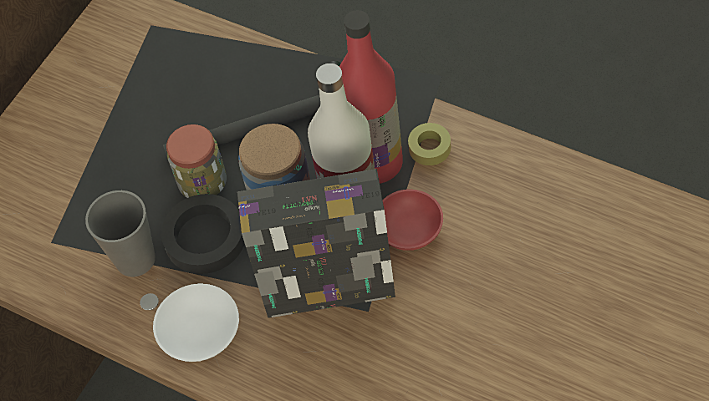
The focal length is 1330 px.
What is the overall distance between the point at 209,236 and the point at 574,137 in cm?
125.9

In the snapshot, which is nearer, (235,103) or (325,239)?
(325,239)

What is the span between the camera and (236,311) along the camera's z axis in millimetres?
1693

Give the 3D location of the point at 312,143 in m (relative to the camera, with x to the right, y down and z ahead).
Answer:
(-0.051, -0.070, 1.626)

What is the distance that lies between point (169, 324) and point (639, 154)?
1.401m

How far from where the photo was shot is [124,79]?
6.383 feet

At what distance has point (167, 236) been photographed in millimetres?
1768

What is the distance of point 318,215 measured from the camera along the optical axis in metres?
1.538

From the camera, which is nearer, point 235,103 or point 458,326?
point 458,326

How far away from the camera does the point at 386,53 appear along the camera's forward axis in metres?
3.009

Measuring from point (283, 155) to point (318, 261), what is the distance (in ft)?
0.514

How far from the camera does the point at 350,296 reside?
66.82 inches

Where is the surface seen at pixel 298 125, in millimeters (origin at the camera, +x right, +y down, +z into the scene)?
(-79, -105, 1875)

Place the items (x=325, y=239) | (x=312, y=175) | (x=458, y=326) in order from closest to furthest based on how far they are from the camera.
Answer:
(x=325, y=239) < (x=458, y=326) < (x=312, y=175)

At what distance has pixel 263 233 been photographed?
154.2cm

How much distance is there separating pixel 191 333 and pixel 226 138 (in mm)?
295

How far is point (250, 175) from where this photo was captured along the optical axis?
66.73 inches
